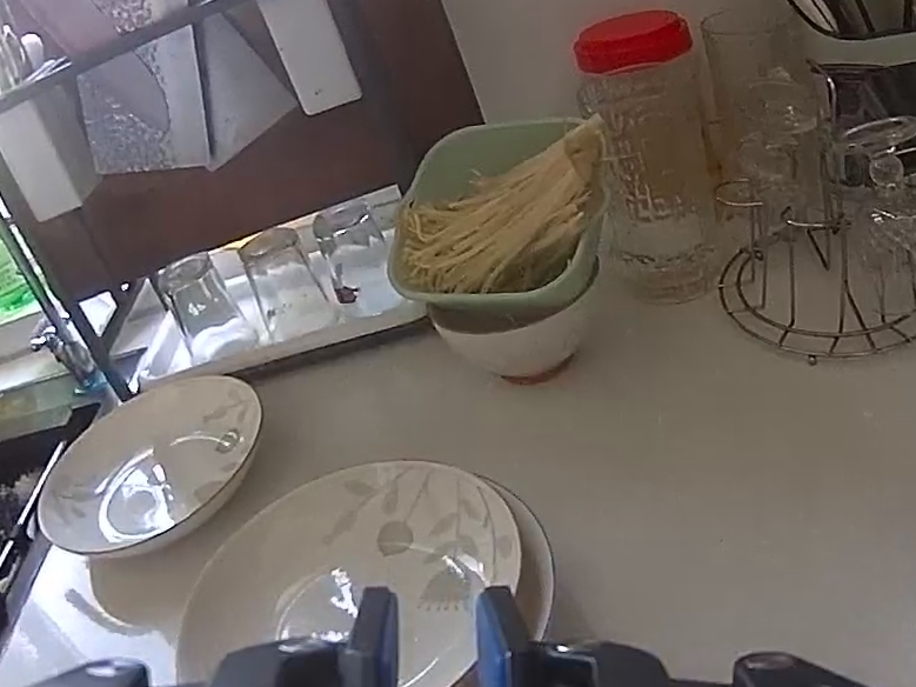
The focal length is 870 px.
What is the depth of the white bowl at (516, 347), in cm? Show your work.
Real size ≈ 8.8 cm
Edges: (453, 349), (589, 321)
Apparent size = √((589 − 453)² + (349 − 321)²) = 139 px
Depth = focal length × real size ÷ apparent size = 870 × 8.8 ÷ 139 = 55.1 cm
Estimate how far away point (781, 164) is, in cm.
54.0
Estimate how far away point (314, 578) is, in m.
0.486
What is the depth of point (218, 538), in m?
0.558
